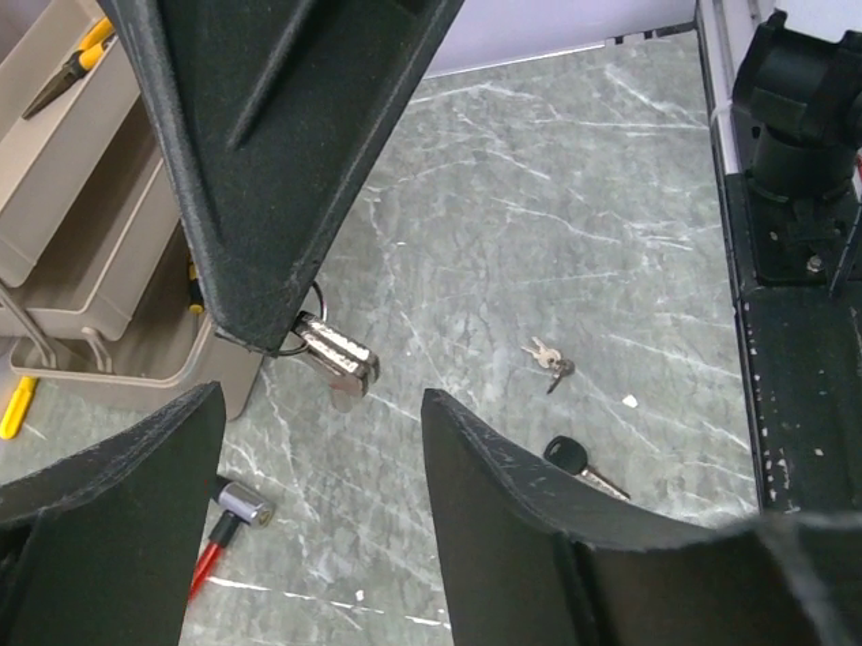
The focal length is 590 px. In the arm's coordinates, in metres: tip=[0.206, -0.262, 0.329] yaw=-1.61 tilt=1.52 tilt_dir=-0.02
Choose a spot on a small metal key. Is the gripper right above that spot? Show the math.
Small metal key: at (335, 355)
Where the gripper would land: (320, 399)
Gap right in the picture ≈ 0.018 m
Gap up in the picture ≈ -0.011 m (measured parallel to the ground, though from here the point appears above the landing spot)
Picture right, in the arm's axes = (cos(yaw), sin(yaw)) = (cos(-1.61), sin(-1.61)) = (-0.039, -0.999)
Picture up, in the arm's axes = (-sin(yaw), cos(yaw)) = (0.999, -0.039)
Move = gap right * picture right + gap up * picture up = 0.018 * (-0.039, -0.999) + (-0.011) * (0.999, -0.039) = (-0.012, -0.018) m
Goal = tip + move = (0.206, -0.262) + (-0.012, -0.018) = (0.194, -0.280) m
Length of the move = sqrt((-0.012)^2 + (-0.018)^2) = 0.022 m
Lined up (within 0.02 m)? 0.022 >= 0.02, so no
